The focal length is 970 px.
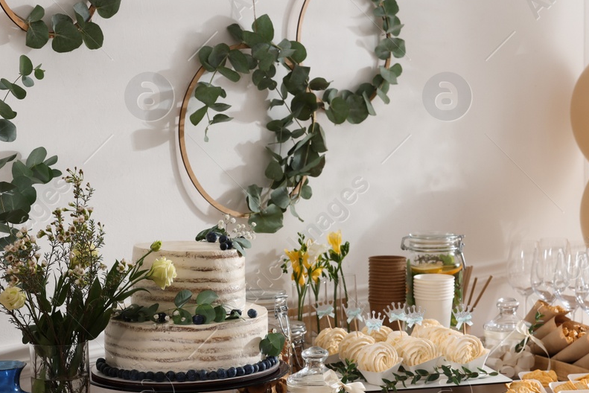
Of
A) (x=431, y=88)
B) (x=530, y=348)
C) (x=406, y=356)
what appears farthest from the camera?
(x=431, y=88)

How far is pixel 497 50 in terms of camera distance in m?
3.07

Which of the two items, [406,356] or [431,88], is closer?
[406,356]

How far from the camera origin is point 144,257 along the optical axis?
175cm

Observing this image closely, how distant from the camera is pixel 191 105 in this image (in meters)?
2.30

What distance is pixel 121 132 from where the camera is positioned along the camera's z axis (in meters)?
2.17

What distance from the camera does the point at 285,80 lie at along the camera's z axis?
2.43 m

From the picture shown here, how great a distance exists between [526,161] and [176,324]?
1.78 meters

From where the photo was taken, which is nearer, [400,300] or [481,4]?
[400,300]

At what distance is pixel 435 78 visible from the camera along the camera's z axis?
2893 millimetres

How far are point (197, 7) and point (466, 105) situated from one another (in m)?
1.02

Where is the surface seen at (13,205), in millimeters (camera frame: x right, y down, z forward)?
(-556, 19, 1921)

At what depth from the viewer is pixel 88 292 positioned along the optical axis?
177 centimetres

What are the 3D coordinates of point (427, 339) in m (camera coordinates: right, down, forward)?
(0.29, 0.31, 2.10)

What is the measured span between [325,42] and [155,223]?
0.72 metres

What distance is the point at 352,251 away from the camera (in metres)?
2.66

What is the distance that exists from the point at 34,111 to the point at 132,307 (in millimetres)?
514

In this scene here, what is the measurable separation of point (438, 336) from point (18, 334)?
0.90 meters

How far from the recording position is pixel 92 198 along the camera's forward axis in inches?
83.1

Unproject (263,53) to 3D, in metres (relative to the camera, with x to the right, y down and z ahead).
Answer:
(-0.07, -0.34, 2.35)

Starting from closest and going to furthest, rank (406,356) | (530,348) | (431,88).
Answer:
(406,356), (530,348), (431,88)

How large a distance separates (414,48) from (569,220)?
932 millimetres

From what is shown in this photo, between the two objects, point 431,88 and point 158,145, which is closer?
point 158,145
